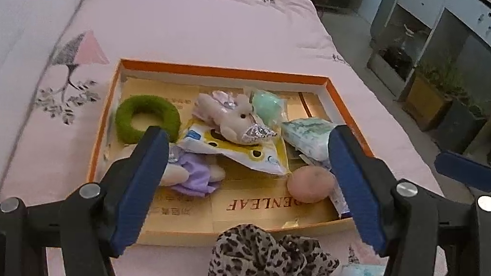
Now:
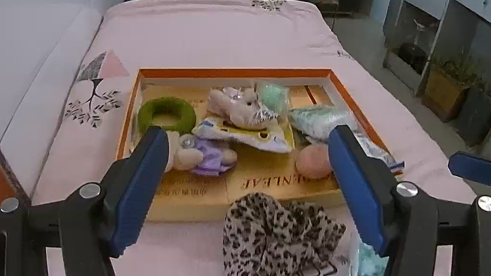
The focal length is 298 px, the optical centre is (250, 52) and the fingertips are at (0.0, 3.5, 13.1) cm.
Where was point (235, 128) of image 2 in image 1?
[224, 142]
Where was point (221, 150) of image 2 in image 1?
[208, 167]
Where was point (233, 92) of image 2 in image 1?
[223, 97]
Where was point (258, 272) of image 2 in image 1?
out of view
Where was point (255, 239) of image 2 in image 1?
out of view
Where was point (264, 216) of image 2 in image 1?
[255, 251]
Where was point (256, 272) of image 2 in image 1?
out of view
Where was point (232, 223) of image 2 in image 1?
[220, 259]
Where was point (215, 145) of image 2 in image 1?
[202, 160]
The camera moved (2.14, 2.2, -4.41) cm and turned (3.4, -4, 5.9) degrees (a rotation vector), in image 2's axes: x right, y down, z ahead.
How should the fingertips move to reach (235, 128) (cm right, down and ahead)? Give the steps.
In image 1: (224, 142)
Lens distortion: small
Corrected for the turn = (224, 142) rotated by (-3.4, 4, -5.9) degrees = (255, 163)
Disparity in y = 163 - 128 = 35 px
Pixels from centre = 163 - 52 = 111 px
Depth = (focal length * move down - pixels from centre * move ahead) / disparity = (298 * 2.2 - 111 * (-4.41)) / 35 = (655.6 - (-489.51)) / 35 = 1145.11 / 35 = 32.7 cm
Right of the camera ≈ -1.8 cm
Down from the camera ≈ 8.5 cm
From the fingertips = (right, down, depth) - fingertips = (-1.8, 8.5, 32.7) - (0.0, 3.5, 13.1) = (-1.8, 5.0, 19.6) cm
Would closing now pinch that exact spot? no
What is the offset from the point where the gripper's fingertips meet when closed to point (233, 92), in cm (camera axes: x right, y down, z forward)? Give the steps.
In image 1: (223, 97)
Lens distortion: small
Corrected for the turn = (223, 97) rotated by (-3.4, 4, -5.9) degrees = (249, 117)
Disparity in y = 117 - 92 = 25 px
Pixels from centre = 117 - 52 = 65 px
Depth = (focal length * move down - pixels from centre * move ahead) / disparity = (298 * 2.2 - 65 * (-4.41)) / 25 = (655.6 - (-286.65)) / 25 = 942.25 / 25 = 37.7 cm
Right of the camera ≈ -2.3 cm
Down from the camera ≈ 5.1 cm
From the fingertips = (right, down, depth) - fingertips = (-2.3, 5.1, 37.7) - (0.0, 3.5, 13.1) = (-2.3, 1.6, 24.6) cm
Would closing now pinch that exact spot? no
